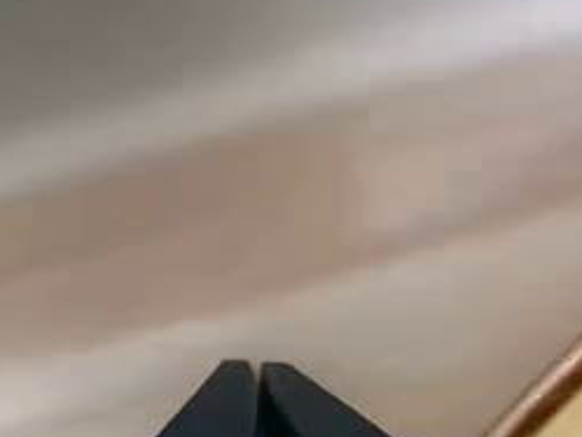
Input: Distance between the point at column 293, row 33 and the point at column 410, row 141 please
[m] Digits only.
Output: 0.024
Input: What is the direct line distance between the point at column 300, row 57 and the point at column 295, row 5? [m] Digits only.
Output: 0.007
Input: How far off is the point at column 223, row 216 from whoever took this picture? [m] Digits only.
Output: 0.117
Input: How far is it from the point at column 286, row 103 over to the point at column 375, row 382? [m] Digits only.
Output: 0.046
